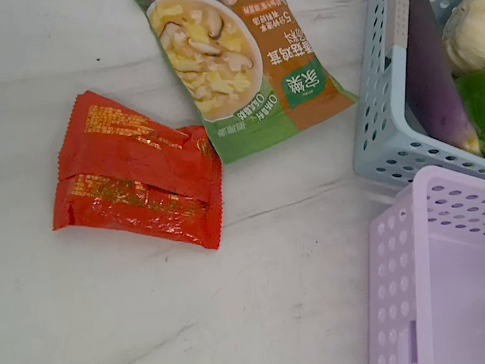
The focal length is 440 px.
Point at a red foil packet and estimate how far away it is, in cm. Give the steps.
Location: (139, 170)
Edges: (59, 159), (221, 179)
Size in the image = √((221 − 59)² + (179 − 159)²) = 163 px
True size ≈ 9.7 cm
Depth = focal length × true size / size in the image = 440 × 9.7 / 163 = 26.2 cm
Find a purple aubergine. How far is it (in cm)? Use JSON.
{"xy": [432, 97], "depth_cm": 34.5}
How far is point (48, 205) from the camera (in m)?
0.262
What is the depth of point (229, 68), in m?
0.331
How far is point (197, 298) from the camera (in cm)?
28.2
